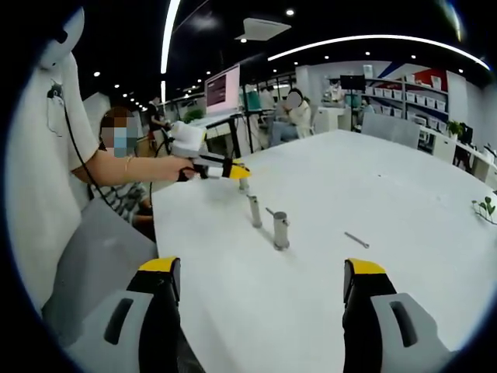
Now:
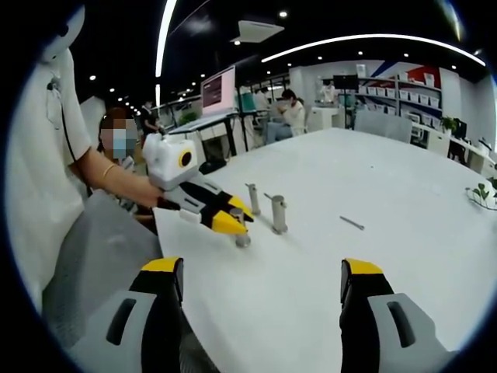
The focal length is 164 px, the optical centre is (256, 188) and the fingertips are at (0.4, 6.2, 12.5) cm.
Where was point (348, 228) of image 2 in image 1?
[352, 245]
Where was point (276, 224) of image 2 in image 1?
[278, 240]
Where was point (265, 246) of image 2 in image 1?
[265, 262]
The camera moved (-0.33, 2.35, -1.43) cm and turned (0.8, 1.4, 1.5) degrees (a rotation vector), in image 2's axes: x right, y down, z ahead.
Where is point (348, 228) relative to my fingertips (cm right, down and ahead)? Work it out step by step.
In image 1: (352, 245)
Lens distortion: too large to triangulate
Estimated depth ≈ 24.8 cm
Right of the camera ≈ 15.8 cm
Down from the camera ≈ 6.8 cm
Offset = (right, down, depth) - fingertips = (15.8, 6.8, 24.8) - (0.4, 6.2, 12.5) = (15.4, 0.6, 12.3) cm
If I closed now, would that point be between the fingertips? no
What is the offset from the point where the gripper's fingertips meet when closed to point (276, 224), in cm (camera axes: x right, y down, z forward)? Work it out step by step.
In image 1: (278, 240)
Lens distortion: too large to triangulate
Estimated depth ≈ 26.2 cm
Right of the camera = (x - centre x) × depth / focal length = (276 - 256) × 26.2 / 164 = 3.2 cm
Down from the camera = (y - centre y) × depth / focal length = (224 - 188) × 26.2 / 164 = 5.8 cm
Offset = (right, down, depth) - fingertips = (3.2, 5.8, 26.2) - (0.4, 6.2, 12.5) = (2.8, -0.4, 13.7) cm
If I closed now, would that point be between the fingertips? no
